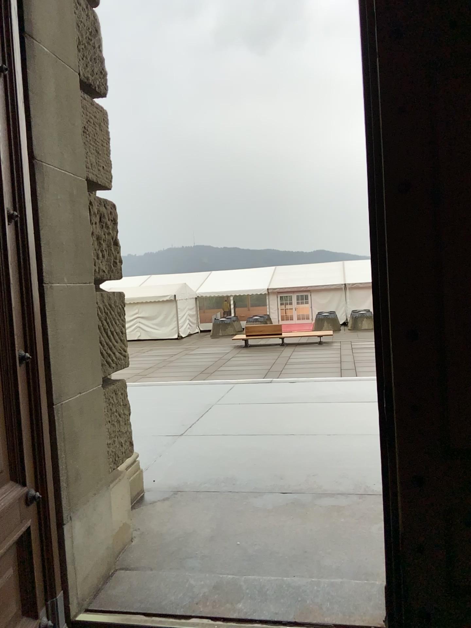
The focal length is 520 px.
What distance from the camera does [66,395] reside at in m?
2.27

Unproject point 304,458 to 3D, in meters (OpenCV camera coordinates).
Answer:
(0.53, 1.14, 4.07)

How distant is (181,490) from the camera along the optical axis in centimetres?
370

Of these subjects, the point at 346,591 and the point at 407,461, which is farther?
the point at 346,591

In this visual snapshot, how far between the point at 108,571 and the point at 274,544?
875 millimetres

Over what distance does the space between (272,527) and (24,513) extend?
5.26 ft

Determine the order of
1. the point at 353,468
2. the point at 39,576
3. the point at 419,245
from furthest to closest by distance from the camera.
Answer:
the point at 353,468
the point at 39,576
the point at 419,245

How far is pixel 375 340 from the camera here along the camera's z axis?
1.94m

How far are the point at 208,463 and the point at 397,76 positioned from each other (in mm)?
3191

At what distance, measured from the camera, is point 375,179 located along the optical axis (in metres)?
1.89

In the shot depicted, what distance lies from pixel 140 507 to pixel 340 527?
1294 mm

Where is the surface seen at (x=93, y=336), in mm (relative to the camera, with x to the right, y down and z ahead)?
(-708, 118, 2588)

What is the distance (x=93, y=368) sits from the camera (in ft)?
8.41

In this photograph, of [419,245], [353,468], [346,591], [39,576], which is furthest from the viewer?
[353,468]

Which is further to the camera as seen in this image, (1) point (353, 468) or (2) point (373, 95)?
(1) point (353, 468)

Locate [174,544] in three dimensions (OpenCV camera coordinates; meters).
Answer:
(-0.34, 1.28, 2.88)

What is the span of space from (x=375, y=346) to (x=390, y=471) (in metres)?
0.46

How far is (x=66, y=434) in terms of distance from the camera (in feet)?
7.40

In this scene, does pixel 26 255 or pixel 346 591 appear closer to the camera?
pixel 26 255

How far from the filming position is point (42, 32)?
7.18 feet

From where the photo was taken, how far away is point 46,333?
210cm

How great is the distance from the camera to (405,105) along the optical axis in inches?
71.3

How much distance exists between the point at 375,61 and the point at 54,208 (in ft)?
4.60
